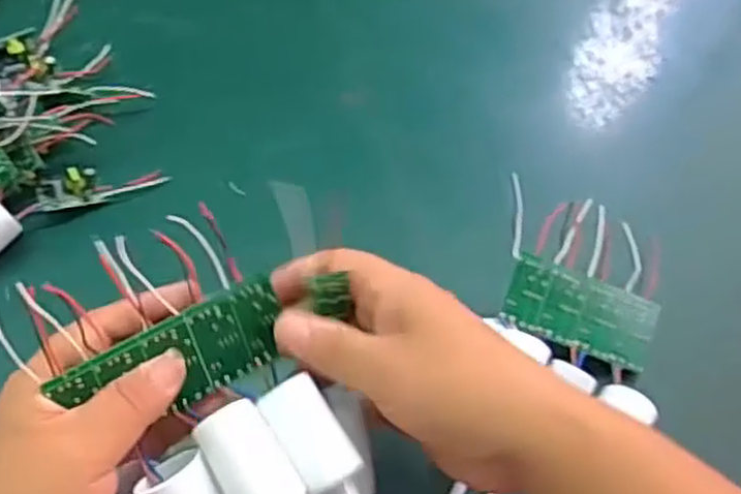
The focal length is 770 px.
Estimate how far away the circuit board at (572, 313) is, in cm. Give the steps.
Opposite edges: (508, 286), (653, 339)
Real size ≈ 8.0 cm
Size in the image = √((653 - 508)² + (339 - 286)²) = 154 px
Distance from the camera = focal length · real size / size in the image = 770 · 8.0 / 154 = 40.0 cm
